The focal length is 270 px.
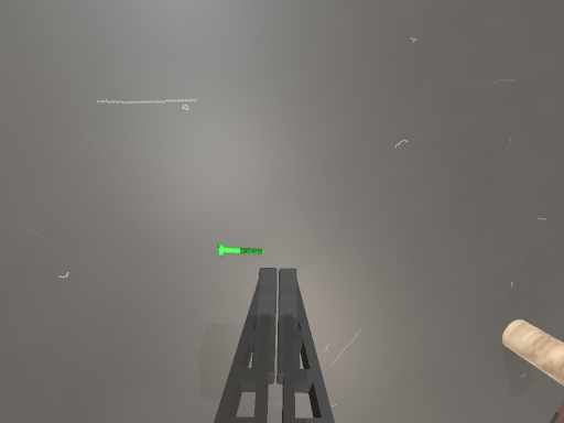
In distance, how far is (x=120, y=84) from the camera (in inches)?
4.18

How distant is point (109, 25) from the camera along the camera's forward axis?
101 millimetres

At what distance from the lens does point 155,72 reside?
10.8 centimetres

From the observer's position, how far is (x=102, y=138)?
109 millimetres

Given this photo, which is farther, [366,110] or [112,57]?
[366,110]

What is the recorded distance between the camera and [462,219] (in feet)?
0.549

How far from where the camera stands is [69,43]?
99 millimetres

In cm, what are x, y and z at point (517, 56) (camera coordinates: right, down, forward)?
(13.0, -8.5, 14.9)

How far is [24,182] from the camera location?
106mm

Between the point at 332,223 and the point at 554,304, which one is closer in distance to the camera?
the point at 332,223

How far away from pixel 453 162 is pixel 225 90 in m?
0.131

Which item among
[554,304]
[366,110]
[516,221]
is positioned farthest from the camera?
[554,304]

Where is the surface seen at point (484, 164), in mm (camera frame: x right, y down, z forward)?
(121, -28, 161)

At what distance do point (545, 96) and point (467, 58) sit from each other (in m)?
0.064

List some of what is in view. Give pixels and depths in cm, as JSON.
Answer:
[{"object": "cylinder", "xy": [535, 348], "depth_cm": 18.4}, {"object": "bolt", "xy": [238, 250], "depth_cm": 13.1}]

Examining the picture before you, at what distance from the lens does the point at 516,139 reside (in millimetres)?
163

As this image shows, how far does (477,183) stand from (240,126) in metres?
0.145

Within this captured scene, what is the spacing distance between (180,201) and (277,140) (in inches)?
2.06
